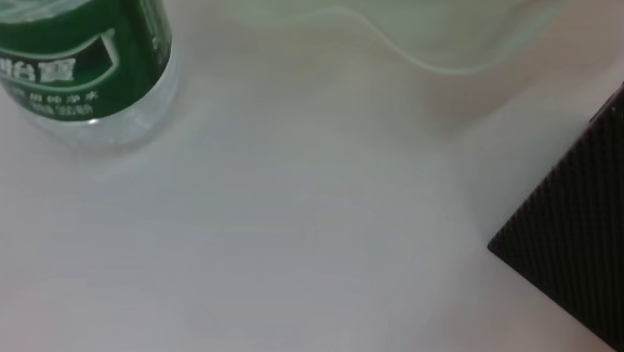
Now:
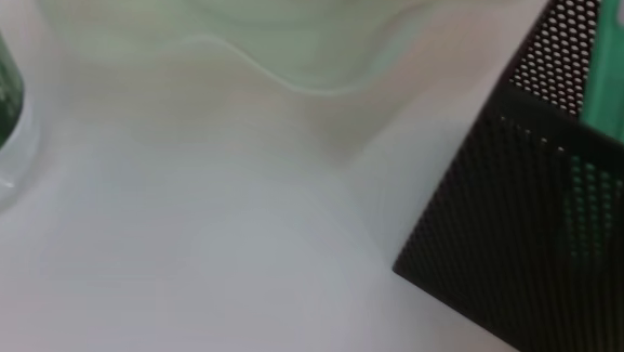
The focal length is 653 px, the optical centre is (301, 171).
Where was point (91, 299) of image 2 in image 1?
[209, 236]
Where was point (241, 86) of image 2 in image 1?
[361, 56]
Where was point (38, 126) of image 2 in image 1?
[176, 75]
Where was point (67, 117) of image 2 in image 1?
[201, 69]
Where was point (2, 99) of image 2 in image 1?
[155, 48]
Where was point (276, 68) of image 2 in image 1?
[396, 42]
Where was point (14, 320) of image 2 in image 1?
[142, 244]
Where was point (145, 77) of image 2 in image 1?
[273, 39]
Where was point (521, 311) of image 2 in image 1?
[614, 304]
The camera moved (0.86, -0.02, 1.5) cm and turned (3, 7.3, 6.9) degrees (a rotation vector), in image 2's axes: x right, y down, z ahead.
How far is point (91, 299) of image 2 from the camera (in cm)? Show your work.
Match in image 1: (209, 236)
Lens distortion: small
Without the rotation = (209, 236) rotated by (-3, -7.3, -6.9) degrees = (132, 289)
Parallax in x = 132 - 91 = 41 px
Pixels from centre = 132 - 301 = -169 px
Depth = (focal length * move right - pixels from centre * move ahead) / parallax = (653 * 0.86 - (-169) * 1.5) / 41 = (561.58 - (-253.5)) / 41 = 815.08 / 41 = 19.9 cm
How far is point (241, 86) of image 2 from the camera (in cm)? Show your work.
Match in image 1: (361, 56)
Lens distortion: small
Without the rotation = (361, 56) rotated by (-3, -7.3, -6.9) degrees = (266, 90)
Parallax in x = 266 - 241 = 25 px
Pixels from centre = 266 - 301 = -35 px
Depth = (focal length * move right - pixels from centre * move ahead) / parallax = (653 * 0.86 - (-35) * 1.5) / 25 = (561.58 - (-52.5)) / 25 = 614.08 / 25 = 24.6 cm
